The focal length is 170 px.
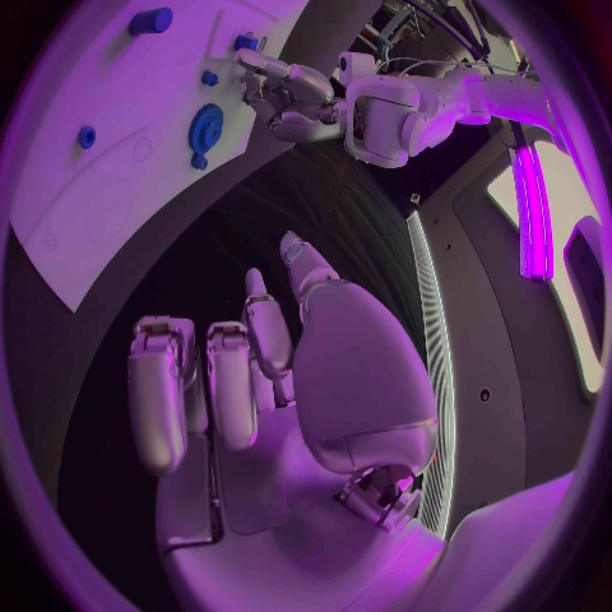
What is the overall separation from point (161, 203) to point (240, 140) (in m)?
0.20

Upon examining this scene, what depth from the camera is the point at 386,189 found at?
223.1cm

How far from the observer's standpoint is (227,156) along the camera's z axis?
0.27 m

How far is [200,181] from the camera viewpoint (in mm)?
255

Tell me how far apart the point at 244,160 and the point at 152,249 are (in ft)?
0.89

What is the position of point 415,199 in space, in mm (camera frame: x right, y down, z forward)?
(1835, -1373, 2213)

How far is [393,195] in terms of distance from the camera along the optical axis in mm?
2255

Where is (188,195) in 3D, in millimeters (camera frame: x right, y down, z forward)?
(-203, -158, 244)

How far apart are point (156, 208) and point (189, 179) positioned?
6.8 centimetres

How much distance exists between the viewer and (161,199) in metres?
0.18

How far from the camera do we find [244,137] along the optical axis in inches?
10.94

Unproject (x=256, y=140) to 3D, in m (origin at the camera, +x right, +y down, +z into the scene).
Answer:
(-0.110, -0.326, 0.341)

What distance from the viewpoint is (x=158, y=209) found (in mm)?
179

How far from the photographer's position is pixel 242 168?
37.8 cm

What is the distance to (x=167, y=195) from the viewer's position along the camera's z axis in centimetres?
18.5
